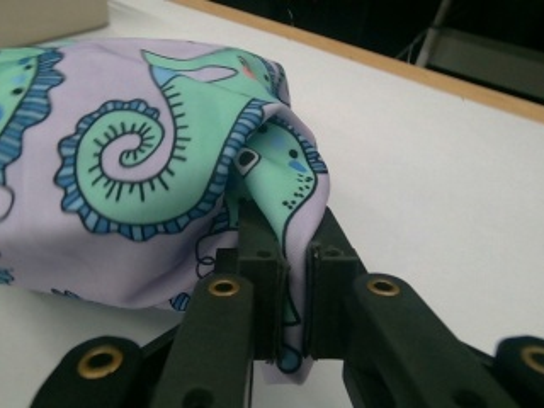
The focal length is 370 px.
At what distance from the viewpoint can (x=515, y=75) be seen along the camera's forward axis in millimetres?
1461

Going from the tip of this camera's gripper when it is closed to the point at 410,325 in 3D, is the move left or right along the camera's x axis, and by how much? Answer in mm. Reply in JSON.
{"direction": "right", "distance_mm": 21}

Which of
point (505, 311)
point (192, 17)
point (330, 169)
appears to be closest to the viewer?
point (505, 311)

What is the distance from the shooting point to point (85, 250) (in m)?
0.092

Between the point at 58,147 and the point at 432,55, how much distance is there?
174.0 centimetres

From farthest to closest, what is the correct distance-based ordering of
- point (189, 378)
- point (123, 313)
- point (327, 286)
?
point (123, 313)
point (327, 286)
point (189, 378)

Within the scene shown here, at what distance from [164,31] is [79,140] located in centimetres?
36.7

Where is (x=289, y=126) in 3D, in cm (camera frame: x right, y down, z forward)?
(0.6, -2.6, 12.5)

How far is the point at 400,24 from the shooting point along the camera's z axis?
1.573m

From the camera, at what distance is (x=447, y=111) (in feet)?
1.132

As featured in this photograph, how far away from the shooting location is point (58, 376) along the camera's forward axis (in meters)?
0.051

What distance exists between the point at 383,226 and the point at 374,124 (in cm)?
12.0

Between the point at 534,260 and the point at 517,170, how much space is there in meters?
0.094

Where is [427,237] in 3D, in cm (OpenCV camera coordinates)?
(9.1, 2.0, 22.3)

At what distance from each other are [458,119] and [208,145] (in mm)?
307

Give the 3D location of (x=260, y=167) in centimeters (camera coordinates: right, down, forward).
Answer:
(-0.3, -1.1, 10.8)

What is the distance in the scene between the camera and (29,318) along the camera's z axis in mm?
155

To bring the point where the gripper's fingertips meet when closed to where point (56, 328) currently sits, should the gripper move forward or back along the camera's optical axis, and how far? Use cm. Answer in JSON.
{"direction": "forward", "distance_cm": 4.0}

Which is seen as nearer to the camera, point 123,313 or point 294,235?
point 294,235

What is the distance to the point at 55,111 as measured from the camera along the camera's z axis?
0.105 meters

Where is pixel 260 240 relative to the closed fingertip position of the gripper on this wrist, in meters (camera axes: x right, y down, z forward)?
(-0.004, 0.002, -0.027)

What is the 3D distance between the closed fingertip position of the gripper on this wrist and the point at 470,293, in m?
0.137

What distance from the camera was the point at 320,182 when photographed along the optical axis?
0.107 meters

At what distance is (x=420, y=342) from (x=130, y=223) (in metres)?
0.070

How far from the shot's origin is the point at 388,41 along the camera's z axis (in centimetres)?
163.1

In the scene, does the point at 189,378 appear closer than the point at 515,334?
Yes

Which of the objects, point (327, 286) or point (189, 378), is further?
point (327, 286)
